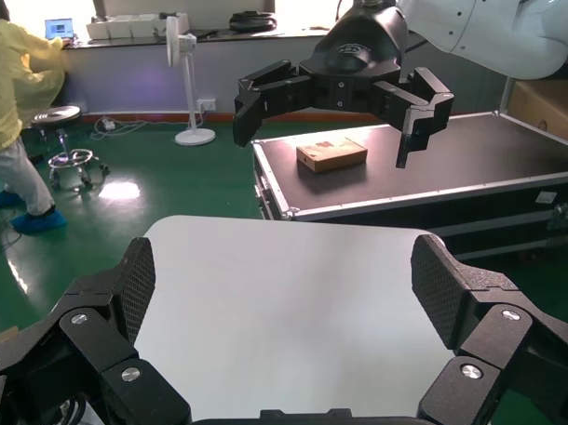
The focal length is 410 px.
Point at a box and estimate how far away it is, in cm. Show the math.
Pixel: (325, 155)
Edge pixels: (298, 159), (366, 149)
Apparent size = √((366 - 298)² + (159 - 149)²) = 69 px
True size ≈ 26.3 cm
Depth = focal length · true size / apparent size = 410 · 26.3 / 69 = 156.3 cm
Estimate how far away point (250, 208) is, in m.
2.448
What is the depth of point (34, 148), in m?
3.176
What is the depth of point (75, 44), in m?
3.481
